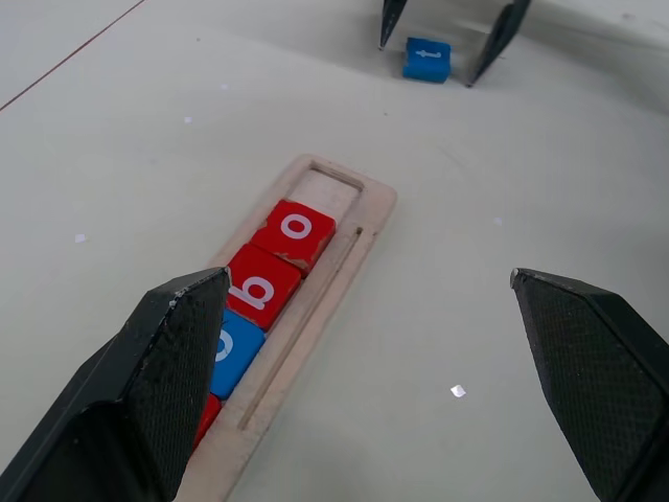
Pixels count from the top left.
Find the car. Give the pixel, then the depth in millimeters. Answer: no car in this image
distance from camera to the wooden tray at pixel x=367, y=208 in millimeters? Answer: 210
